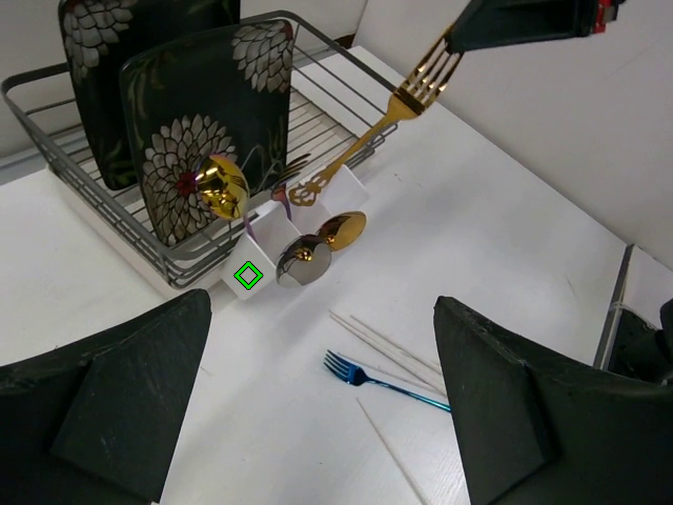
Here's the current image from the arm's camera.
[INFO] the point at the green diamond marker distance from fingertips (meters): 0.259
